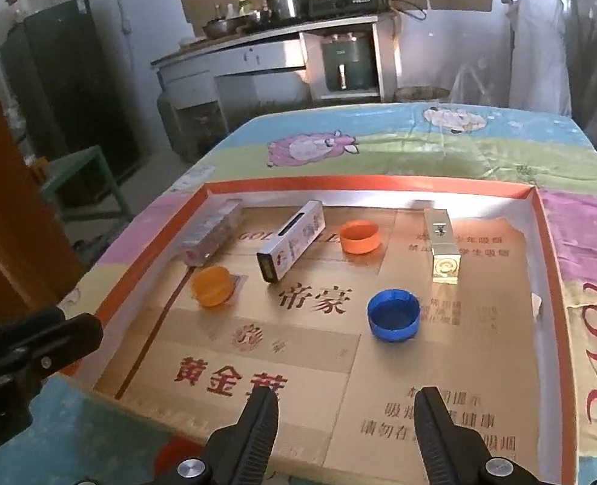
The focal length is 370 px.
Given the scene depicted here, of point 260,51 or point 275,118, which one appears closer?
point 275,118

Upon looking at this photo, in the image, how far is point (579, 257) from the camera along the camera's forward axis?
219 millimetres

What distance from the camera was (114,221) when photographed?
67.07 inches

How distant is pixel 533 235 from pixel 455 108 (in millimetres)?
342

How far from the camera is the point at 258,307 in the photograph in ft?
0.80

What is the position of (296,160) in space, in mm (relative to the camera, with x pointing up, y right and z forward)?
(98, -3, 440)

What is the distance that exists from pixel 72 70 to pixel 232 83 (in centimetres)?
131.5

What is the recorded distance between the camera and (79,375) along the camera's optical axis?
0.720 ft

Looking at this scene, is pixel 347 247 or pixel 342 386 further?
pixel 347 247

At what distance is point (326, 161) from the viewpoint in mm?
416

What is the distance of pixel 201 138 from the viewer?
2.08 meters

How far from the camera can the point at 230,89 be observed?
1855 mm

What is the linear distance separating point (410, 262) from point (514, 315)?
81 mm

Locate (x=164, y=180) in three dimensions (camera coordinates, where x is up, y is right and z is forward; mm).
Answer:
(414, -863, 2291)

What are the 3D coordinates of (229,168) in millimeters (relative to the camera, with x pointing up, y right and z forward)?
(97, -89, 471)

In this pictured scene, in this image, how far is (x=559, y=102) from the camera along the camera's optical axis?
40.28 inches

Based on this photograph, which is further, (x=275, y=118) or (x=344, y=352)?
(x=275, y=118)

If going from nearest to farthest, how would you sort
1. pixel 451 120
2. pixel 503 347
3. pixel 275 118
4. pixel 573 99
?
pixel 503 347
pixel 451 120
pixel 275 118
pixel 573 99

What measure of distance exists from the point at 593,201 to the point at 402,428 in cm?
28.2

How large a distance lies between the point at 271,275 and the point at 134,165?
9.433 ft

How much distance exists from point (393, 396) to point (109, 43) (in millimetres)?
3015

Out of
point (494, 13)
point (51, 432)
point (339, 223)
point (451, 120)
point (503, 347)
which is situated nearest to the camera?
point (503, 347)

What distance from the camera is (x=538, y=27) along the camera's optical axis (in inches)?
36.09
